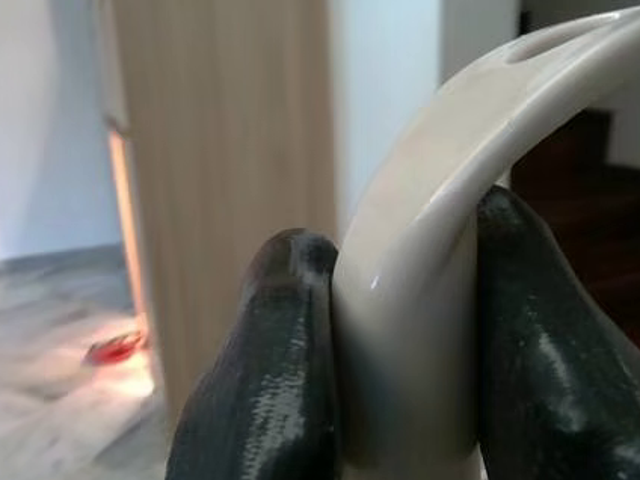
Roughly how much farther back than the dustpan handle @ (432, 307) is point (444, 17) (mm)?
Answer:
894 millimetres
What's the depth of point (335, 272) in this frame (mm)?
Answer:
76 millimetres
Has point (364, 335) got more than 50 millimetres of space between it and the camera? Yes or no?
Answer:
yes
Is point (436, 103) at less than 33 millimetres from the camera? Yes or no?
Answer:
no
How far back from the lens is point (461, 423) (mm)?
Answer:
75 millimetres
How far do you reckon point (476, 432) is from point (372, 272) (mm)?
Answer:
25 millimetres
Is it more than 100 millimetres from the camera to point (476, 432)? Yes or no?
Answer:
no
